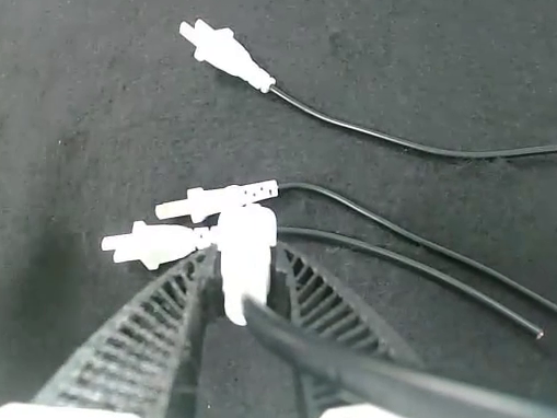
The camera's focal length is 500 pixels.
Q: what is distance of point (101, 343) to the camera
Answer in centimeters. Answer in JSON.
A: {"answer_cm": 9.3}
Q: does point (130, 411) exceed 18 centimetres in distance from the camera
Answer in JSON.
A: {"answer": false}
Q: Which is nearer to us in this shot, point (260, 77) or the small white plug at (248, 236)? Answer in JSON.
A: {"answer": "small white plug at (248, 236)"}
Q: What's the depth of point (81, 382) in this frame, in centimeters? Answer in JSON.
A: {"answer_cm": 8.5}
